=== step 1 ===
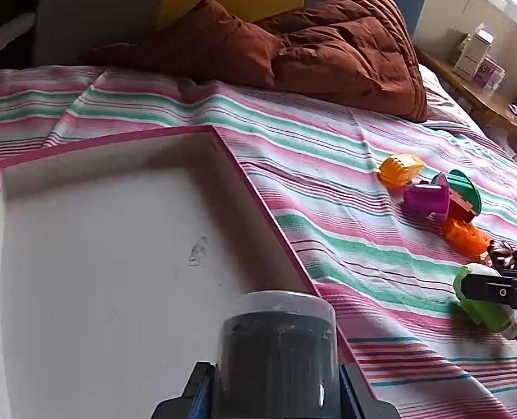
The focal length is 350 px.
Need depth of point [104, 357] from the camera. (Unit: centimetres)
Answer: 16.2 centimetres
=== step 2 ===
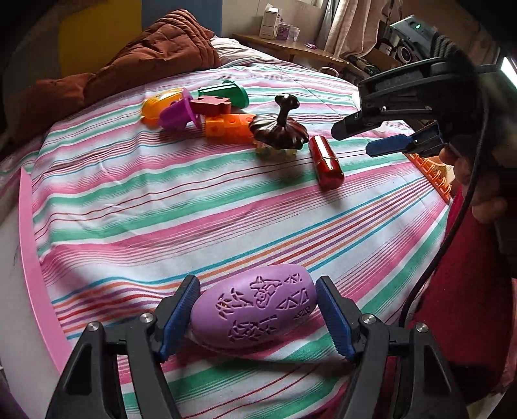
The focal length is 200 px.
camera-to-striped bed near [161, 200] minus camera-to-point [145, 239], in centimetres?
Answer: 2.1 centimetres
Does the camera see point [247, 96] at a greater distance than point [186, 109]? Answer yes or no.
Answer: yes
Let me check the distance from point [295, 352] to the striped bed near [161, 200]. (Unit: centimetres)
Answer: 15.1 centimetres
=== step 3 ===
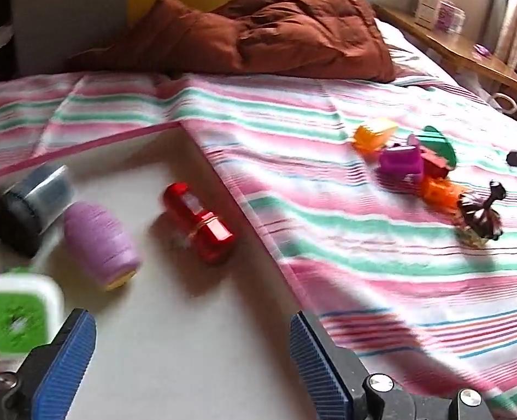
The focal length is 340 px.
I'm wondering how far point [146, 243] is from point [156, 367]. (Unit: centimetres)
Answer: 9.3 centimetres
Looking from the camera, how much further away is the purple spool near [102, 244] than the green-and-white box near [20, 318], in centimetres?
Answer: 6.1 centimetres
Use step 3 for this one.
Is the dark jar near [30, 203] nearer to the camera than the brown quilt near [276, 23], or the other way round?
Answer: the dark jar
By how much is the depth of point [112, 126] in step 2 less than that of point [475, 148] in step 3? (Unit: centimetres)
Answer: 26.0 centimetres
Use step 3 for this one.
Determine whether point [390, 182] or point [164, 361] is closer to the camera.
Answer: point [164, 361]
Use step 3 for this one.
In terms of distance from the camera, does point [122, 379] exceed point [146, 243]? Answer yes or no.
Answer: no
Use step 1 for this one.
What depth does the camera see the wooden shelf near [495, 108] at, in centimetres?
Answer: 92.2 centimetres
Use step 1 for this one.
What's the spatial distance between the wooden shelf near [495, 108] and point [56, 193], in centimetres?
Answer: 120.7 centimetres
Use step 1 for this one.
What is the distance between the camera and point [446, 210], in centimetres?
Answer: 31.9 centimetres
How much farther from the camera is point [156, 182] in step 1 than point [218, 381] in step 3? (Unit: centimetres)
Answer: 9.4 centimetres
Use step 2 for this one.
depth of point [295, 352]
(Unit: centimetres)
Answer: 10.4 centimetres
